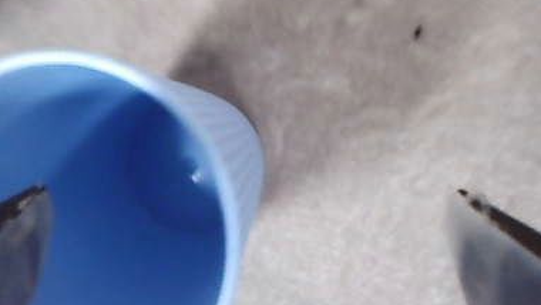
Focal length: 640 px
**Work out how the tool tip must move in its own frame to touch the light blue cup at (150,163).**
left 43 millimetres, down 48 millimetres, forward 115 millimetres

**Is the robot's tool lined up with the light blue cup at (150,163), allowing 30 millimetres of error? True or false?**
false

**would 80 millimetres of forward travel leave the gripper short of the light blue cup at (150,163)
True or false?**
true

